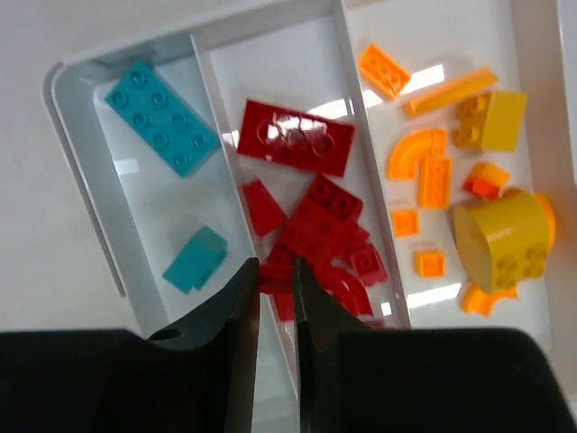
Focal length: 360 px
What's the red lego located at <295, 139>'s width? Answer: 30 mm
